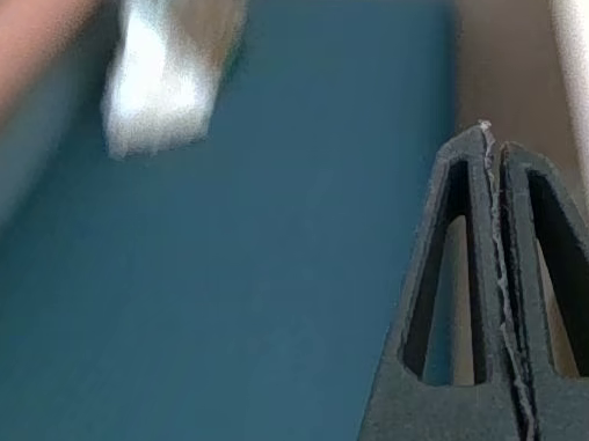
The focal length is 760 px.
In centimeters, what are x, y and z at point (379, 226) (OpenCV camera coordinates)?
(10.3, 0.7, 89.1)

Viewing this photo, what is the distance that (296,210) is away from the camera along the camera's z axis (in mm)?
924

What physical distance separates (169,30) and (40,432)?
0.549 meters

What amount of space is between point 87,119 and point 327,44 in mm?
391

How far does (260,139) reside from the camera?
103.7 cm

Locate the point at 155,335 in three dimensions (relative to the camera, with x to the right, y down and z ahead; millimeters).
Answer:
(-134, 114, 793)

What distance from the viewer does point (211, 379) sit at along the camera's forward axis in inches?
29.39

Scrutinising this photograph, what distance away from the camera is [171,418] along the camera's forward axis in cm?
71.7

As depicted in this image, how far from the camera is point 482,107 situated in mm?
1580

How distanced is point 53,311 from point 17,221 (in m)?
0.165

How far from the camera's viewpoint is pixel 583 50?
61.2 cm

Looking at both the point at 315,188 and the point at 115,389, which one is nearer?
the point at 115,389

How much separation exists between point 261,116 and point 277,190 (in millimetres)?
171

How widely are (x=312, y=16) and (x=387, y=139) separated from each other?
387 millimetres

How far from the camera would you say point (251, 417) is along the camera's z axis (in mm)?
711

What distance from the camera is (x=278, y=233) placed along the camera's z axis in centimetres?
89.3

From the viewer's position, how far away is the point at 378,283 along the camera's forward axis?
2.700 feet

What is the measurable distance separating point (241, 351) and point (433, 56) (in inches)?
24.95

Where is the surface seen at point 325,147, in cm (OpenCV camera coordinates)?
(4.4, -9.8, 101.4)
